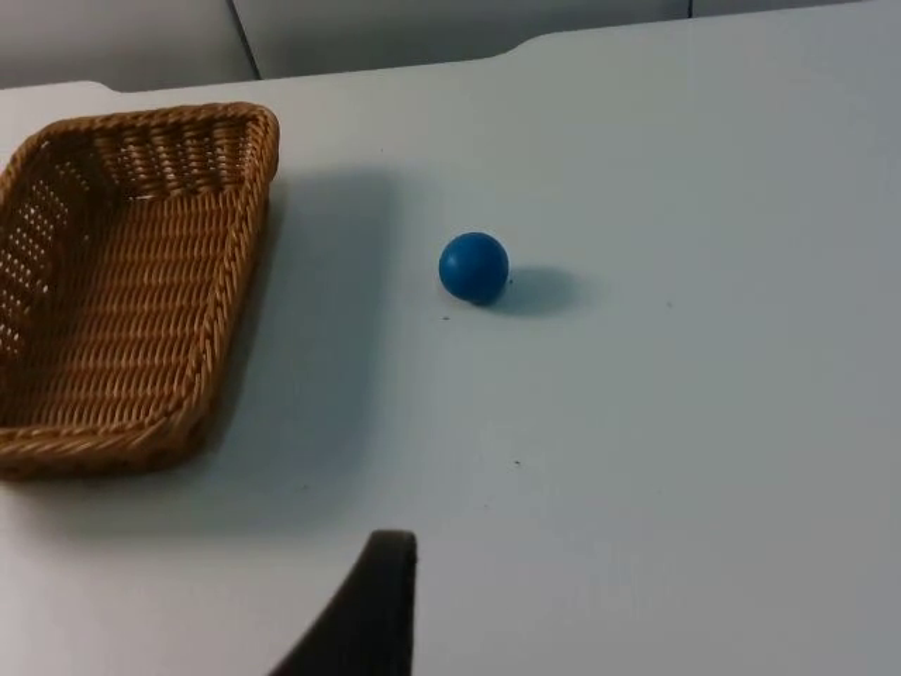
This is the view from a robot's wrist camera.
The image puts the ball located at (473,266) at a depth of 20 inches.
